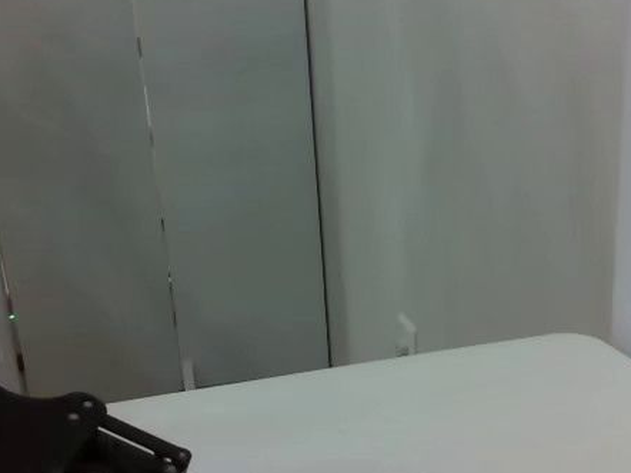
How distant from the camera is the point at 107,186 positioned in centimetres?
182.2

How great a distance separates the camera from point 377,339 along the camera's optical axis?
1.523 m

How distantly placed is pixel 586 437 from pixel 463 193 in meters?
0.506

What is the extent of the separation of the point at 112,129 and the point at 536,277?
1.117m

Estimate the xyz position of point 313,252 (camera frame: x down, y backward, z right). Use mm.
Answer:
(33, -1811, -4)

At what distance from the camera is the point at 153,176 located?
1.803 m

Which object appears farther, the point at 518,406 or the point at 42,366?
the point at 42,366

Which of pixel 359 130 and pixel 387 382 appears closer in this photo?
pixel 387 382

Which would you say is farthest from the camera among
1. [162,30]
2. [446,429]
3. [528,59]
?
[162,30]

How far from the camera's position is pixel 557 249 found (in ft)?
2.807

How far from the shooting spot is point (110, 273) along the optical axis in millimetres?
1885

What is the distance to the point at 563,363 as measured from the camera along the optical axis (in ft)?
2.326

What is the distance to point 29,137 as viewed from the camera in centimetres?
179.0

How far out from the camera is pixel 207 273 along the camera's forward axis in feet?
6.136

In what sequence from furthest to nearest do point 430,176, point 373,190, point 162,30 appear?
point 162,30, point 373,190, point 430,176

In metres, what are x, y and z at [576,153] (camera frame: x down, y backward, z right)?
(-0.076, -0.801, 0.238)

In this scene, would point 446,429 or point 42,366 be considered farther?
point 42,366

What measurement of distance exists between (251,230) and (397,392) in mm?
1177

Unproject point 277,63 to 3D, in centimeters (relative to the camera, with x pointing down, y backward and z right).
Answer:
(-33.8, -169.9, -7.4)

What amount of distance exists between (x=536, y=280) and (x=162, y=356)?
1.207 meters

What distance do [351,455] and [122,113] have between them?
1.318 metres

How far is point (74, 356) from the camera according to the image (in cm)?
194.5

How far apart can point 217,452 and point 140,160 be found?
127.9 centimetres
